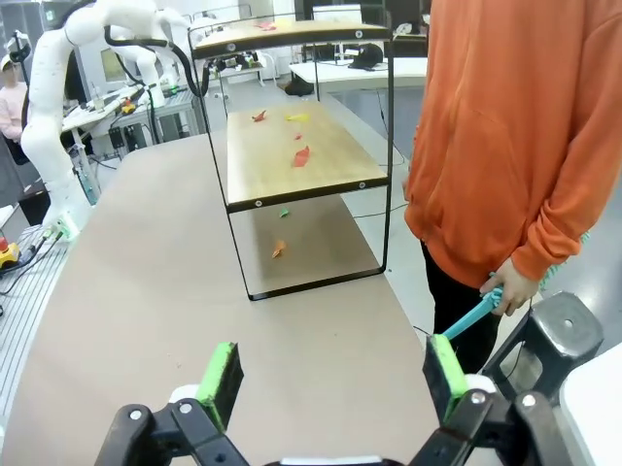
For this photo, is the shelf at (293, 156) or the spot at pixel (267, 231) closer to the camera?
shelf at (293, 156)

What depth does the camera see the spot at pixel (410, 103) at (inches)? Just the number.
140.3

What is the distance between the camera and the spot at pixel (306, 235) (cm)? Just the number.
61.5

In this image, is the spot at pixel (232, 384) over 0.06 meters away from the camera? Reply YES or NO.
YES

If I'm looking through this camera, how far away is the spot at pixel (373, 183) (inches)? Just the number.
16.8

